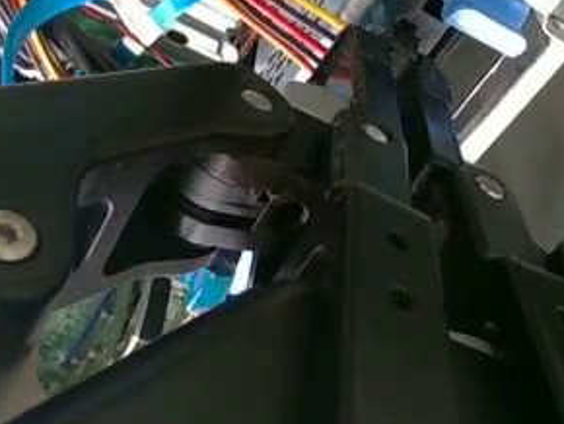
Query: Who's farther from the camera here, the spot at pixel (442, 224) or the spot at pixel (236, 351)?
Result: The spot at pixel (442, 224), it's more distant.
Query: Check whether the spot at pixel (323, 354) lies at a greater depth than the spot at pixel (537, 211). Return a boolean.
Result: False
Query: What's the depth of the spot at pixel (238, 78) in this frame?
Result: Its depth is about 0.114 meters.
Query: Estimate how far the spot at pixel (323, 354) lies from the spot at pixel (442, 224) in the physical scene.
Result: About 0.052 meters apart.
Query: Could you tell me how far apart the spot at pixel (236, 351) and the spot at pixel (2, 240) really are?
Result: ~0.024 meters
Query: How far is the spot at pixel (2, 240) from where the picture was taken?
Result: The camera is 0.073 meters from the spot at pixel (2, 240).
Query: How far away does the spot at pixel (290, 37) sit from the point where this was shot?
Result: It's 0.155 meters away.
